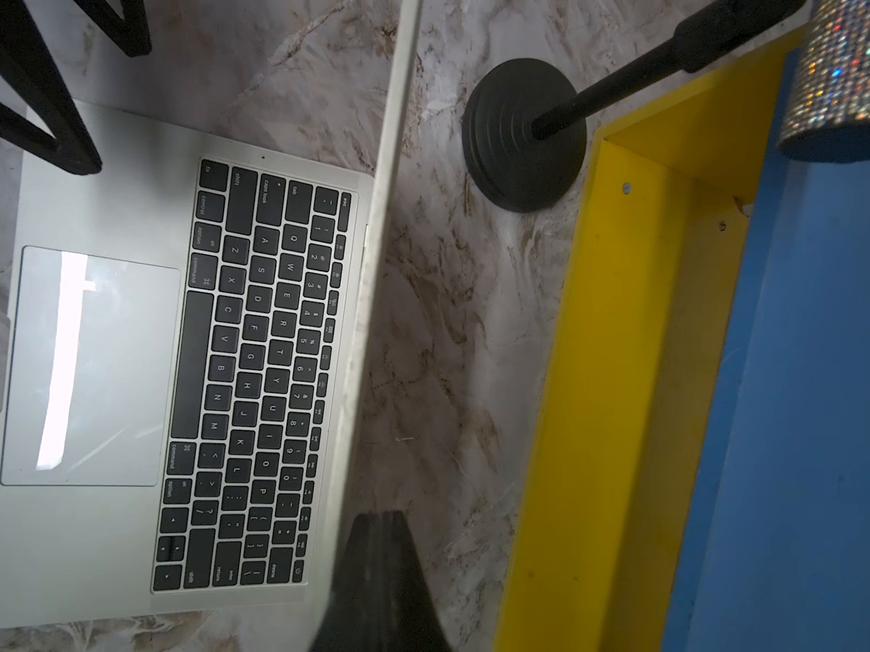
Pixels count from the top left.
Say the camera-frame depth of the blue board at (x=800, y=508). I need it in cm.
About 22.1 cm.

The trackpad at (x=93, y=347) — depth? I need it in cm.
Looks like 23.5 cm.

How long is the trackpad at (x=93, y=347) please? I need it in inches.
It's 5.5 in long.

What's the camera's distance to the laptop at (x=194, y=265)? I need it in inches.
Its depth is about 9.7 in.

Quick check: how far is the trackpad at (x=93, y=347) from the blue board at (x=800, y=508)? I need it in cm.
Looks like 44.8 cm.

